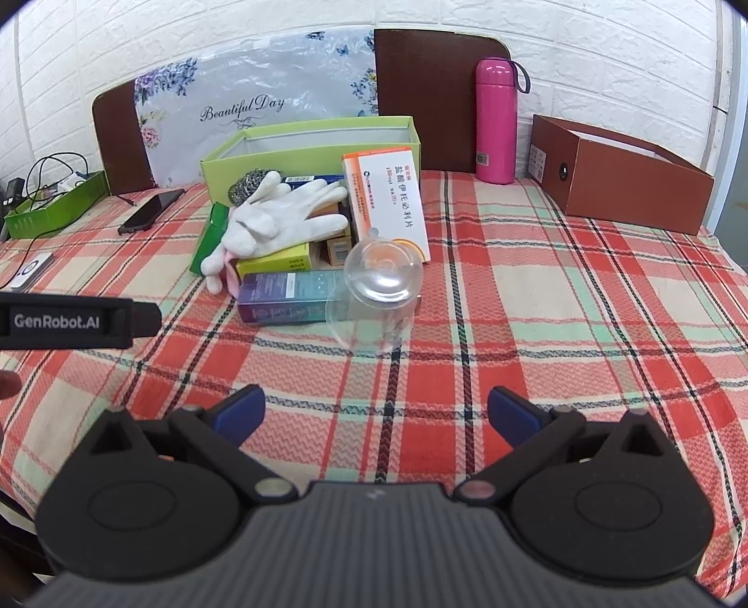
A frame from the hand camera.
> From the camera's view, would pushing the black phone on its left side make it slide toward the pink bottle at [497, 79]?
Yes
> Trimming a strip off just one side edge, which side, right or left, would you crop to cut out the black phone but keep the pink bottle at [497, 79]?
Left
